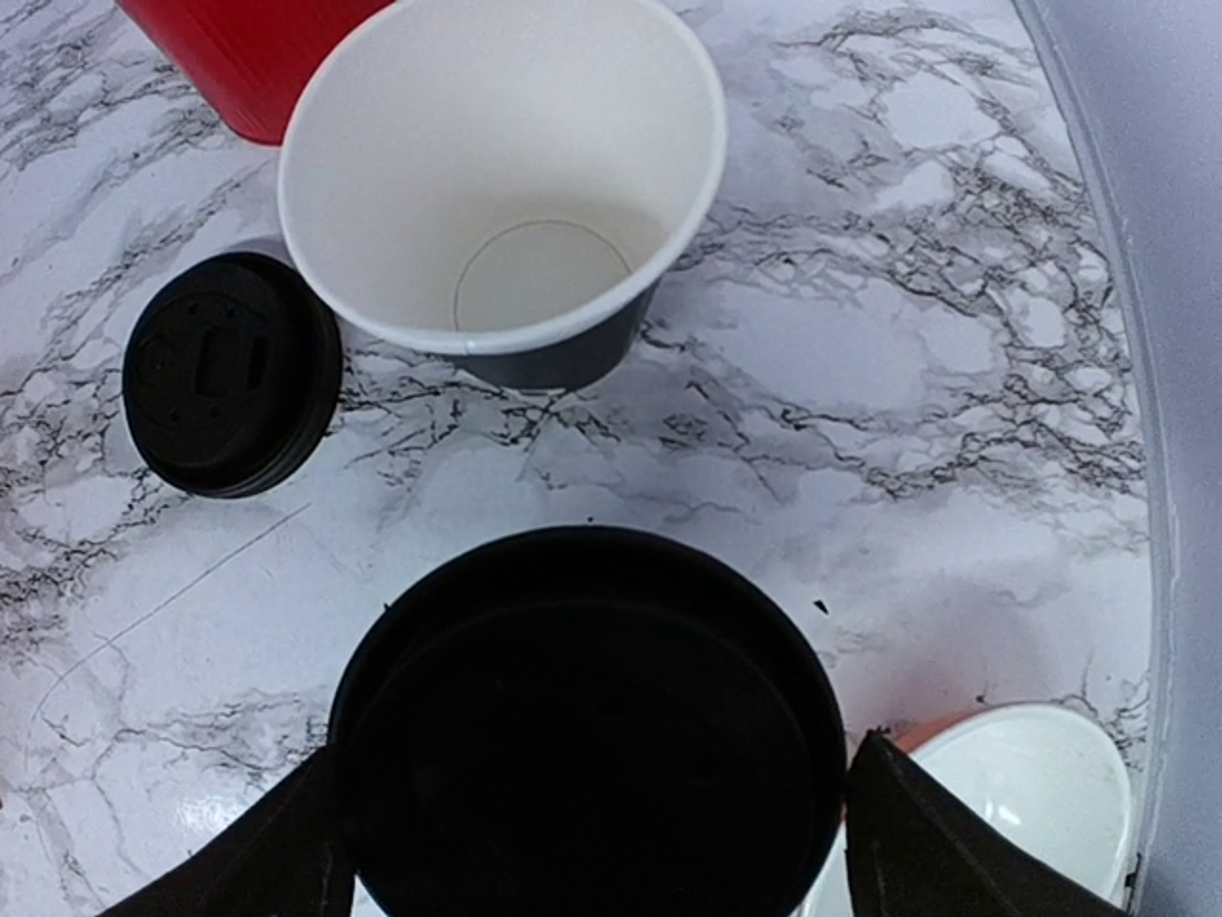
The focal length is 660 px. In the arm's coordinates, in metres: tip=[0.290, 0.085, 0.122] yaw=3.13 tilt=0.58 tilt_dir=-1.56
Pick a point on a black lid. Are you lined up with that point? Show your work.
Black lid: pixel (235, 354)
Where the gripper would land: (602, 786)
Offset right in the image ~ -0.120 m
Offset up in the image ~ 0.099 m
Image right, in the arm's axes = (cos(yaw), sin(yaw)) = (cos(3.13), sin(3.13)) = (-1.000, 0.012)
Image up, in the arm's axes = (-sin(yaw), cos(yaw)) = (-0.012, -1.000)
Move = offset right * image right + offset up * image up = -0.120 * (-1.000, 0.012) + 0.099 * (-0.012, -1.000) = (0.119, -0.100) m
New position = tip + move = (0.290, 0.085) + (0.119, -0.100) = (0.409, -0.015) m
Length of the move = sqrt(0.119**2 + (-0.100)**2) = 0.155 m
Lined up (within 0.02 m)? 0.155 >= 0.02, so no
